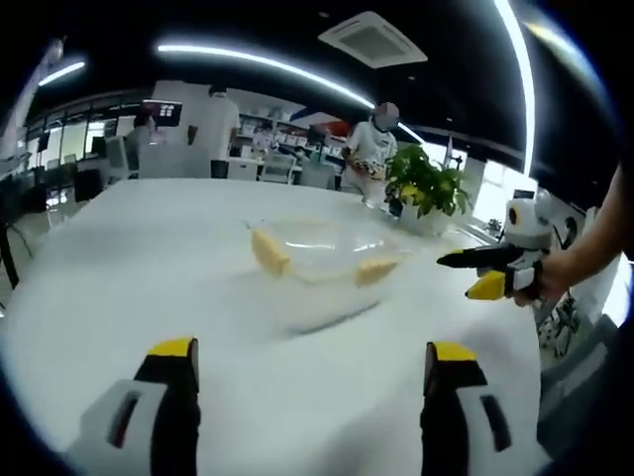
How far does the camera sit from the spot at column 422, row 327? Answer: approx. 22.8 centimetres
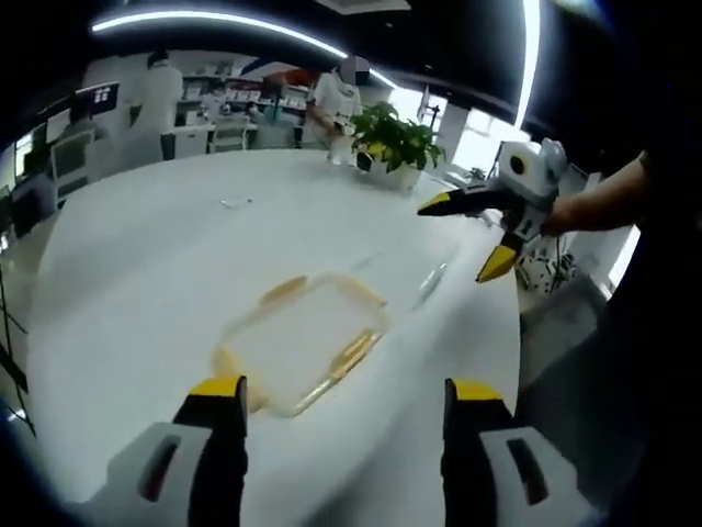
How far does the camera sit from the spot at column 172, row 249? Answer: approx. 27.0 centimetres
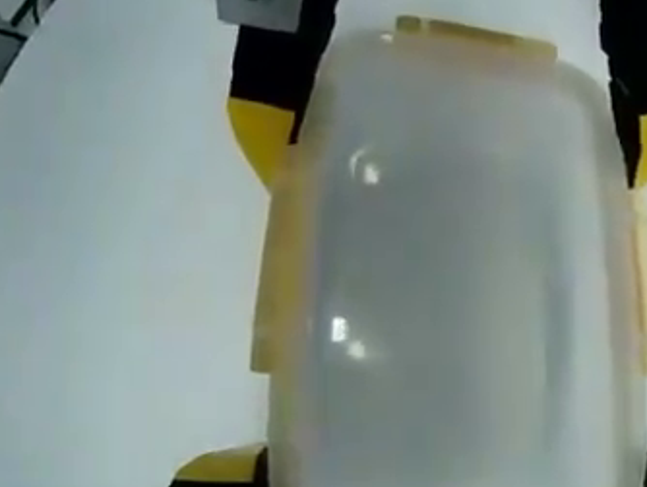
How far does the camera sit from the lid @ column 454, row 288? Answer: approx. 14.8 centimetres
